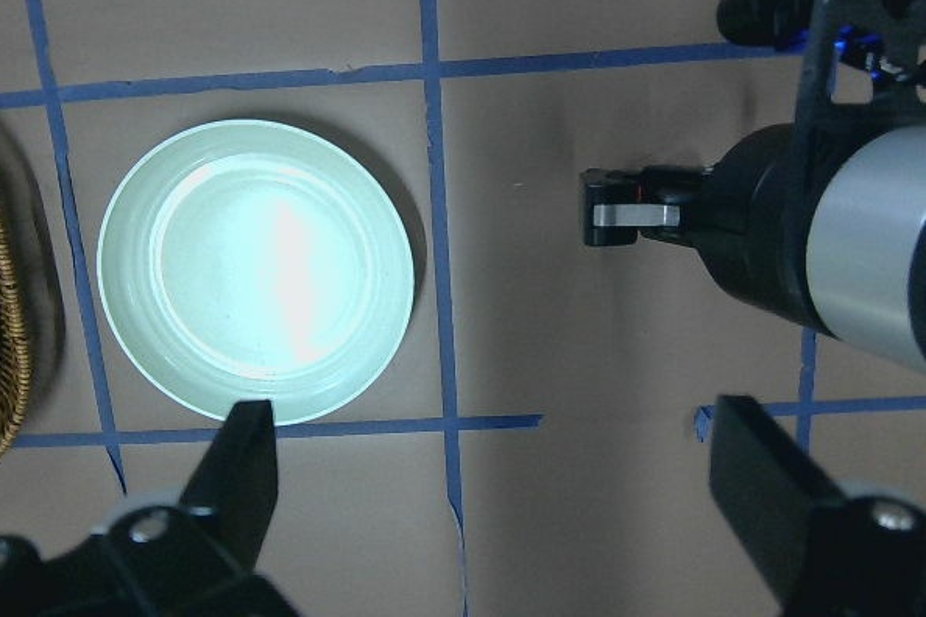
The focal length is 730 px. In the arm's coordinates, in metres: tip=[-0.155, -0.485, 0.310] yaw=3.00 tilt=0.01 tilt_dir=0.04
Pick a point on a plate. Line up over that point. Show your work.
Plate: at (256, 262)
Spot straight below the gripper: (472, 200)
Offset right in the picture ≈ -0.138 m
Offset up in the picture ≈ -0.038 m
Picture right, in the arm's axes = (cos(yaw), sin(yaw)) = (cos(3.00), sin(3.00)) = (-0.990, 0.141)
Picture up, in the arm's axes = (-sin(yaw), cos(yaw)) = (-0.141, -0.990)
Move = offset right × picture right + offset up × picture up = -0.138 × (-0.990, 0.141) + (-0.038) × (-0.141, -0.990) = (0.142, 0.018) m
Target = tip + move = (-0.155, -0.485) + (0.142, 0.018) = (-0.013, -0.467) m
Length of the move = √(0.142² + 0.018²) = 0.143 m
Lined up to begin with (within 0.02 m)? 0.143 ≥ 0.02, so no
